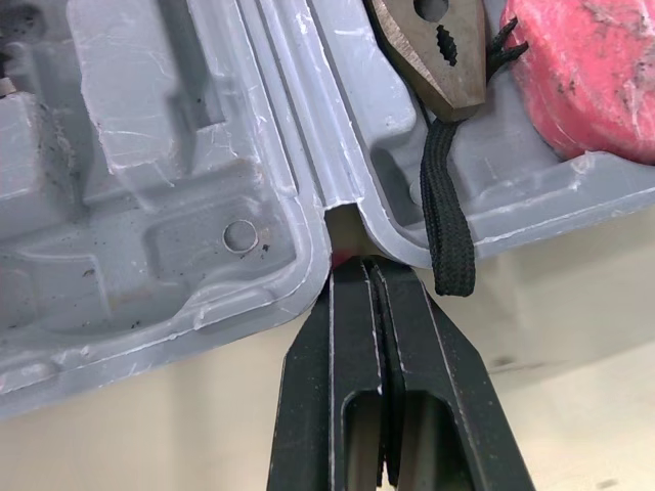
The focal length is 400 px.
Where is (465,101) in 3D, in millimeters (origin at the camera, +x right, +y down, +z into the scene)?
(31, -33, 91)

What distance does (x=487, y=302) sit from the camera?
0.11 m

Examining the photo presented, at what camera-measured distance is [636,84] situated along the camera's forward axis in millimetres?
83

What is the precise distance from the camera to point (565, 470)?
104 millimetres

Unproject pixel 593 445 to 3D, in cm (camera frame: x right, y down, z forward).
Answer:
(7.0, 5.3, 10.4)

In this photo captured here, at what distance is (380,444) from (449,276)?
34 millimetres

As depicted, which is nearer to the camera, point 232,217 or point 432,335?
point 432,335

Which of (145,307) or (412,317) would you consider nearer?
(412,317)

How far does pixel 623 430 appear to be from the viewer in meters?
0.10

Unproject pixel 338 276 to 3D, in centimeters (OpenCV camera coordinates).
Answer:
(0.2, 0.7, 8.4)

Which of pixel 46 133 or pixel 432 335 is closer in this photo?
pixel 432 335

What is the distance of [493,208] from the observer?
0.09m

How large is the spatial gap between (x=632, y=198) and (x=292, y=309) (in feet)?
0.25

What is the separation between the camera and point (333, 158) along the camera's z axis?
0.09m

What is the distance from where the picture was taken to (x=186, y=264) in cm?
10.1

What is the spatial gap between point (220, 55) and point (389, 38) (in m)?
0.04

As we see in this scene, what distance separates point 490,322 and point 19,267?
0.12 metres

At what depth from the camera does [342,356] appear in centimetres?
6.2

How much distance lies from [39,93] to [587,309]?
15.6 centimetres

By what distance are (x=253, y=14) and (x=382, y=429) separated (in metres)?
0.09

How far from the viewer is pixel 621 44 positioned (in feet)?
0.28
